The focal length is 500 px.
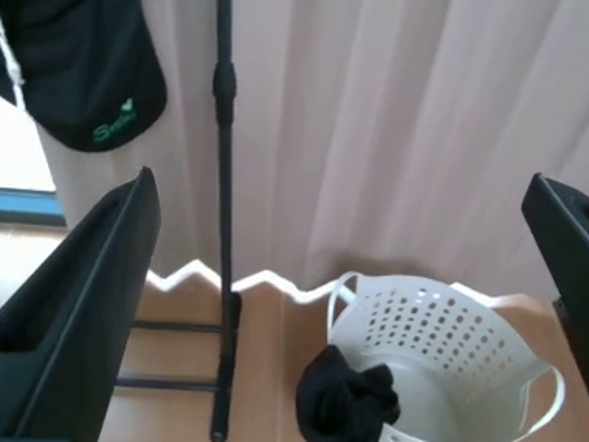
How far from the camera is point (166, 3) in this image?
866mm

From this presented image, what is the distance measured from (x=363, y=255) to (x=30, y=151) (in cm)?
97.3

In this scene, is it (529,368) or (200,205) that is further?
(200,205)

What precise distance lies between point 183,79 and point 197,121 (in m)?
0.10

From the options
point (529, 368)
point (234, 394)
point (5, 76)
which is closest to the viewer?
point (5, 76)

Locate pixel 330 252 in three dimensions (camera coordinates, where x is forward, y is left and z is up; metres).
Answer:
(1.314, -0.098, -0.082)

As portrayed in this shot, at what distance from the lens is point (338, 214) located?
1217mm

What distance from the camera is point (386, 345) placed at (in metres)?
1.25

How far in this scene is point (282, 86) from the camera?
3.190ft

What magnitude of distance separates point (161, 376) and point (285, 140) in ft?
2.14

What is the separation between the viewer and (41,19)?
694 mm

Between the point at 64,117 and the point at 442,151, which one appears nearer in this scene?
the point at 64,117

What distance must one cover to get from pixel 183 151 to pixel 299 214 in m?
0.31

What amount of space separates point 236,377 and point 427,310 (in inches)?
19.62

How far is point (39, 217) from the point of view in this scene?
1461 mm

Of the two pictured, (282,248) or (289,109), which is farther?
(282,248)

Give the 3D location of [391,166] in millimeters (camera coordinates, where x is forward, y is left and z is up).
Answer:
(1101, -216, 120)

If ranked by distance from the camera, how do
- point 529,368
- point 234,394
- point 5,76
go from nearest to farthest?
point 5,76 < point 529,368 < point 234,394

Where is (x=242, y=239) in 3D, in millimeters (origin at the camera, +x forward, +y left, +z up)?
(1300, 132, -48)

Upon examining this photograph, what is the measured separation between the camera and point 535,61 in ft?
2.97

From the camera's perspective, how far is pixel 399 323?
120.9cm

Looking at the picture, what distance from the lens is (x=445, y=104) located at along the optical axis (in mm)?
980

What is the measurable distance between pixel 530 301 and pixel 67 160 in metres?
1.29
